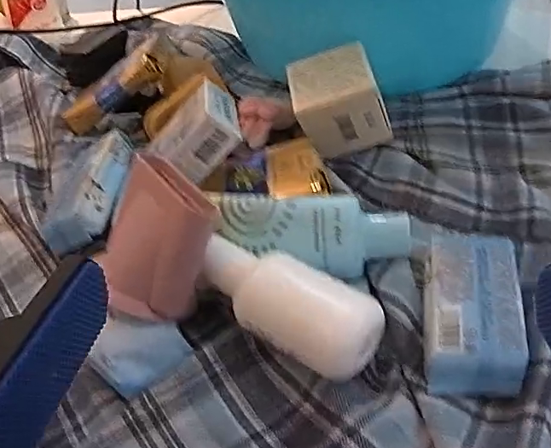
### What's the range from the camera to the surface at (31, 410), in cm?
8.1 centimetres

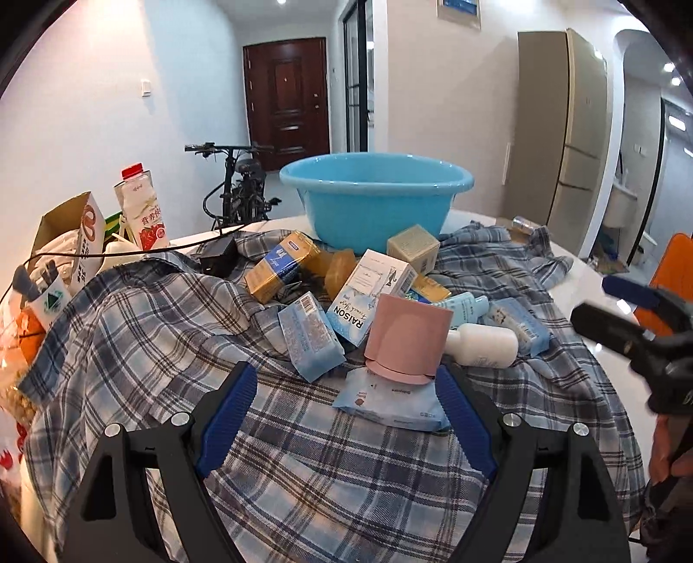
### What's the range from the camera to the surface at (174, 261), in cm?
29.3 centimetres

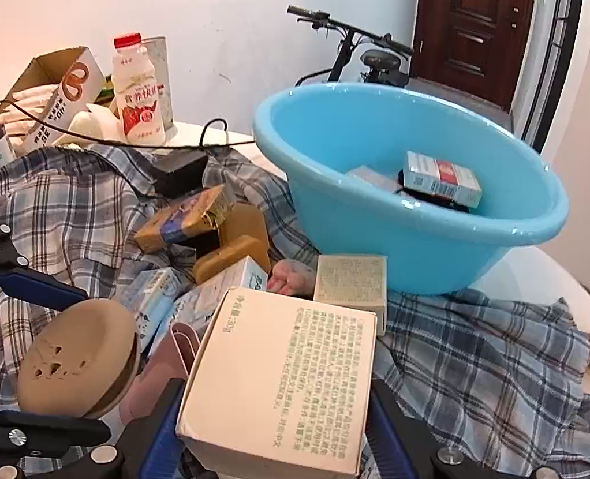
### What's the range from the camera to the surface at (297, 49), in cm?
158.5 centimetres

